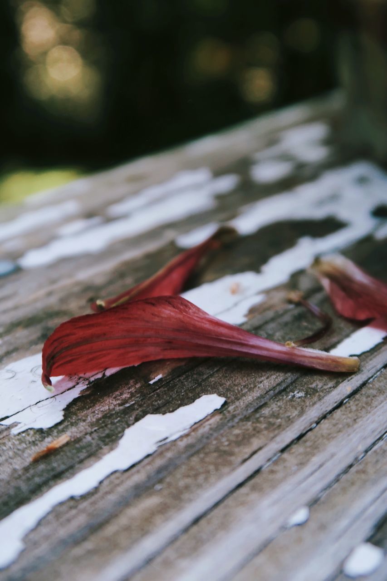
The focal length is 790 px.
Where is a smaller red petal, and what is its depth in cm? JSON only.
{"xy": [169, 273], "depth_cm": 15.0}
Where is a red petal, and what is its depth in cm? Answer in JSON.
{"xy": [165, 340], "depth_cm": 12.7}
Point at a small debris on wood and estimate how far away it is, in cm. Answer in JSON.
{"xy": [51, 447], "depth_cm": 11.9}
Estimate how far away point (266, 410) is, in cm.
12.2
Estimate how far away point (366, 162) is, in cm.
21.1
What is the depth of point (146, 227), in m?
0.19
